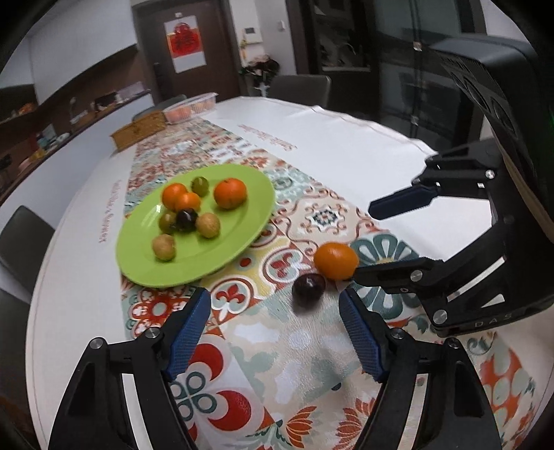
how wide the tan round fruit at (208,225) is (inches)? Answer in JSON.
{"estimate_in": 1.1}
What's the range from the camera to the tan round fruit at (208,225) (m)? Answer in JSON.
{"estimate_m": 0.214}
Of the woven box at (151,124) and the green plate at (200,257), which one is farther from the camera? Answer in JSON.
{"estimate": "woven box"}
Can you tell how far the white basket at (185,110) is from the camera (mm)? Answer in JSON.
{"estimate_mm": 754}
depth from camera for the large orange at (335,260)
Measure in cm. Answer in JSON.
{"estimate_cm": 16.2}
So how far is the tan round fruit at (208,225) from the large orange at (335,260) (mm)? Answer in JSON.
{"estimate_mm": 131}
